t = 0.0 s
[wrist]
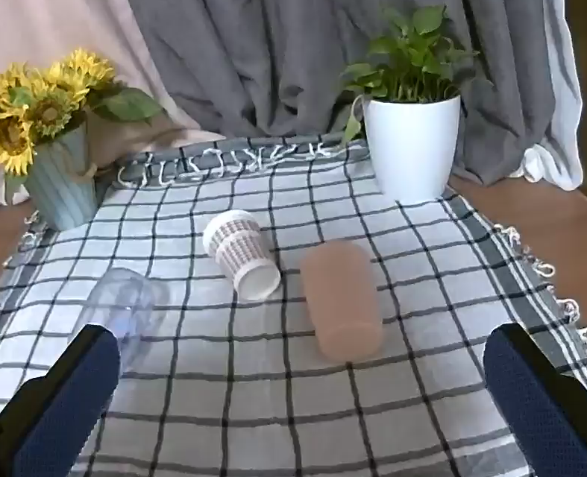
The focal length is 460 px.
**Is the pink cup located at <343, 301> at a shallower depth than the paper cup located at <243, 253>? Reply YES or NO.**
YES.

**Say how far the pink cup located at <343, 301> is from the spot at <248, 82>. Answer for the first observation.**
0.470 m.

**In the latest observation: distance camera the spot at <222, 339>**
0.470 m.

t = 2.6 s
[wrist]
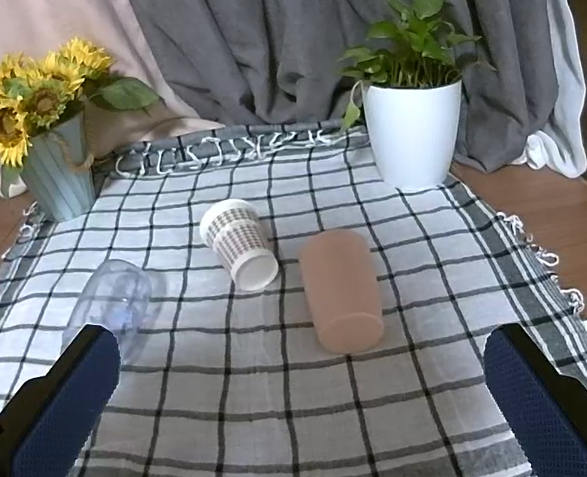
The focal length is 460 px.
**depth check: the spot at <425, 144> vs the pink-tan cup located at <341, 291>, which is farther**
The spot at <425, 144>.

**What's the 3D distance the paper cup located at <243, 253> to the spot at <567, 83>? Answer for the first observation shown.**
0.543 m.

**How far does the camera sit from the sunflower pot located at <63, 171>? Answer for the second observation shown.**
0.646 m.

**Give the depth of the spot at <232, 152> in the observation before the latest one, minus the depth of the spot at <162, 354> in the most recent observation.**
0.348 m.

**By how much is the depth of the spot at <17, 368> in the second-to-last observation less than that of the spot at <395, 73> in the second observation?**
0.132 m.

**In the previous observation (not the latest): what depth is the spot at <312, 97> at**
0.721 m.

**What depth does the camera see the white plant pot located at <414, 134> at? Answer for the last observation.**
0.584 m.

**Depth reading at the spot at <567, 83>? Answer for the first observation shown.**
0.585 m.

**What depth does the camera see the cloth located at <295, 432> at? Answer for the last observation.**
0.354 m.

